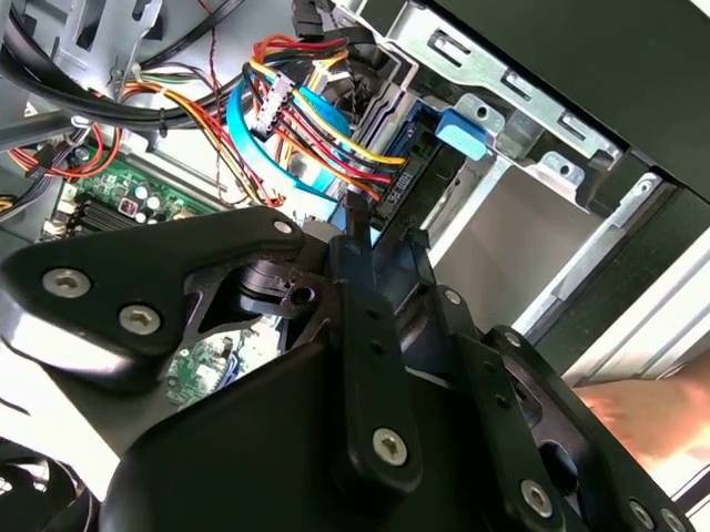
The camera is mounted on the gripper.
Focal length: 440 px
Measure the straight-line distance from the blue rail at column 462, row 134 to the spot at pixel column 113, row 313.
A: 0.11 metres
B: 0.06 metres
A
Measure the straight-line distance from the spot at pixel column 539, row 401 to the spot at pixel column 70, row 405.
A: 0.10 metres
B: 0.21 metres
A
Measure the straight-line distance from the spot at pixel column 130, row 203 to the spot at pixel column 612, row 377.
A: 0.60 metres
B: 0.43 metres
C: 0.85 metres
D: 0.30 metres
B
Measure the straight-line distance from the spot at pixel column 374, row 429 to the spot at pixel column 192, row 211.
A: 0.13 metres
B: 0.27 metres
B
